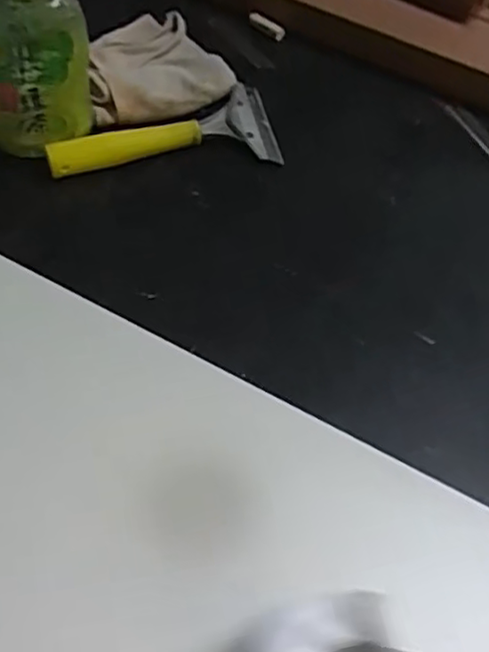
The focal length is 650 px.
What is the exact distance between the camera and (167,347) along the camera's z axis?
0.481 m

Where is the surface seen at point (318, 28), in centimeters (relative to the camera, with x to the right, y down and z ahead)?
(7.7, -30.9, 71.9)

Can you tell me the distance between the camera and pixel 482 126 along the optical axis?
2.217 feet

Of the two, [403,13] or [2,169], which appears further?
[403,13]

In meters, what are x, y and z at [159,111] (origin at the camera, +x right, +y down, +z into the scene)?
(-0.080, -0.200, 0.630)

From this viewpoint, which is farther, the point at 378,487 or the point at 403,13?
the point at 403,13

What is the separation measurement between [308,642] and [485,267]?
361 mm

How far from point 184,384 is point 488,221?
0.321 metres

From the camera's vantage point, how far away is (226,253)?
55.0cm

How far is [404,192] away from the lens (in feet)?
2.041

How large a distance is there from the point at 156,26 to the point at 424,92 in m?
0.283

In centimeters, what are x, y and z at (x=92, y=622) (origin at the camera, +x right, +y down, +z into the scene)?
(-10.7, 20.7, 43.6)

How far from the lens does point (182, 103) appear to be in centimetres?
65.1

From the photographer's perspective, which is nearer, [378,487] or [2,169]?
[378,487]

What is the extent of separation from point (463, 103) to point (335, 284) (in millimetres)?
268

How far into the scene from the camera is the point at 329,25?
2.332ft

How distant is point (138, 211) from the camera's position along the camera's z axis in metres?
0.557

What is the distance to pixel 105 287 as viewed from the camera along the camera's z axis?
0.522 metres

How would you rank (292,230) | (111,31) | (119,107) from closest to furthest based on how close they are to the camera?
(292,230) → (119,107) → (111,31)

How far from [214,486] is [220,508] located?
1.6 centimetres

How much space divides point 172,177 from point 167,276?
11.4cm

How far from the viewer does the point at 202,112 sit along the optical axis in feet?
2.126

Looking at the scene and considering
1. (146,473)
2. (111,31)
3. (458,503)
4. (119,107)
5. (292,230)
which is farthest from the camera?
(111,31)
